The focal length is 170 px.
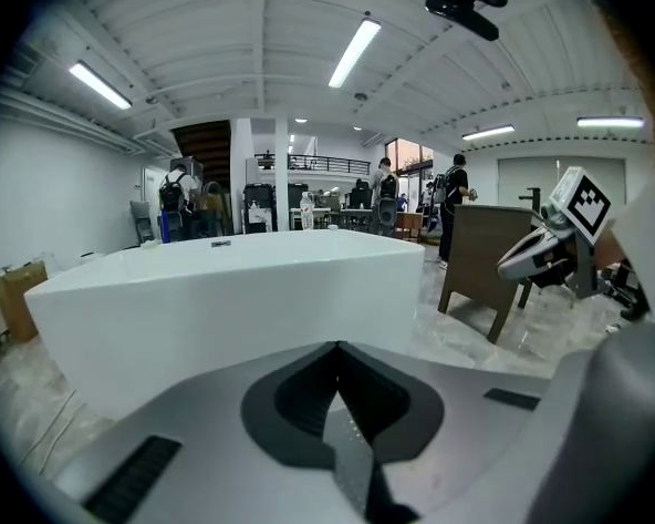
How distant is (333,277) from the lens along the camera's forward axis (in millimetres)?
344

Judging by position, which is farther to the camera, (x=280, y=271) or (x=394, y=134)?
(x=394, y=134)

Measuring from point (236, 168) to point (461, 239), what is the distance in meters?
3.48

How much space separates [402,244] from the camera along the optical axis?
1.724ft

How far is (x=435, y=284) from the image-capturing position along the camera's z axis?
5.100 ft

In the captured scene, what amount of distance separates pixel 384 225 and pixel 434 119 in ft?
8.51

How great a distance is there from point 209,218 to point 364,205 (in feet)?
10.28

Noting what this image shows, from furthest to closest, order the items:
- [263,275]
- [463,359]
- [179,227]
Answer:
1. [179,227]
2. [463,359]
3. [263,275]

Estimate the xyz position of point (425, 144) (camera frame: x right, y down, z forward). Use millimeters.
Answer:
(2426, -2945, 3294)

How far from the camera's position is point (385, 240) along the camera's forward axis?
2.045 feet

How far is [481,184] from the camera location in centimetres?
332.4

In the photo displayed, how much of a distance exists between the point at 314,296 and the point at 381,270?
0.546 feet

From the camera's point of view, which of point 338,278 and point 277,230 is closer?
point 338,278

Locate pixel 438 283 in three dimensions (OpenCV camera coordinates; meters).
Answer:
(1.187, 0.227, 1.582)

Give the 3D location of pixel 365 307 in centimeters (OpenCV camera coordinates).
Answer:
(9.4, 11.3, 40.2)

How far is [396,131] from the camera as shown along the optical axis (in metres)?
2.99

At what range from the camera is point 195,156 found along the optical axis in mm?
2595

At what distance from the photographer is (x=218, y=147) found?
2.65 m

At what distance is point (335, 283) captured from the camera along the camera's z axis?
0.35 metres

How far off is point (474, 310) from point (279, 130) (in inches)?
143.90

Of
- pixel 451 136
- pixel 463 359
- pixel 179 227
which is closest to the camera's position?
pixel 463 359

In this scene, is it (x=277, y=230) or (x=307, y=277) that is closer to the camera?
(x=307, y=277)

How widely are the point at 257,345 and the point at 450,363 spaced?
2.943 ft
